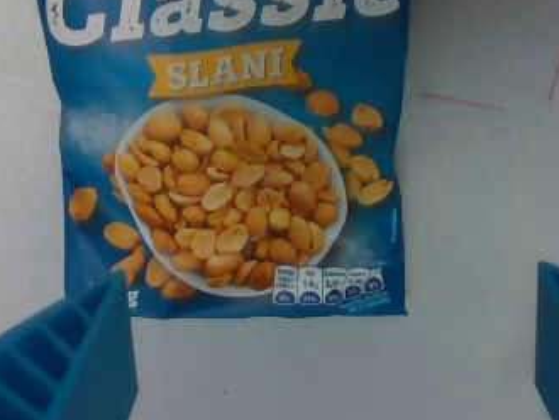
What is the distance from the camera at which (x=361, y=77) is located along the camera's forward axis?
35.6 cm

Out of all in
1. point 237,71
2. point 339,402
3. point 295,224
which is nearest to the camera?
point 237,71

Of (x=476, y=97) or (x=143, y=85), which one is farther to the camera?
(x=476, y=97)

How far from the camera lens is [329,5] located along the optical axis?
1.138 ft

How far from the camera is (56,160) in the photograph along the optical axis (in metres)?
0.41

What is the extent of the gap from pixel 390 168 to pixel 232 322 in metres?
0.11

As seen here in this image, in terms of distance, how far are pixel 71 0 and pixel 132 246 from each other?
0.10m

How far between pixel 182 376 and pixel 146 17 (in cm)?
16.9

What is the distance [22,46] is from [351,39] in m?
0.13

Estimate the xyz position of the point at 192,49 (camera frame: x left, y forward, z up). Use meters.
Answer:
(0.030, 0.360, 0.056)

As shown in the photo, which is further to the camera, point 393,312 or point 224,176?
point 393,312

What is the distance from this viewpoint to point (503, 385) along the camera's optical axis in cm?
44.8

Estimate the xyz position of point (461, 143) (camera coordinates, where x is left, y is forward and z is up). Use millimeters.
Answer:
(-73, 406, 27)

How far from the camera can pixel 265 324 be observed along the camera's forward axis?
17.36 inches

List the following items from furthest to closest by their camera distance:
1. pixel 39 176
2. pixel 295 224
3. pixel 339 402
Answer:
pixel 339 402 > pixel 39 176 > pixel 295 224

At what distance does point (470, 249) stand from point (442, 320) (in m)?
0.04

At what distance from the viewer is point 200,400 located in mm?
457

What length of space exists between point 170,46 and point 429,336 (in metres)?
0.17

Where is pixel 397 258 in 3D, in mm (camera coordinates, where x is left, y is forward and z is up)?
(-46, 399, -19)

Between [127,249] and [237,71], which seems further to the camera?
[127,249]

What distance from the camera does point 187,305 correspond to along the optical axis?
0.41m

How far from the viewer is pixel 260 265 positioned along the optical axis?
0.40 metres

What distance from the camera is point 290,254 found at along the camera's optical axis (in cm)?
39.6
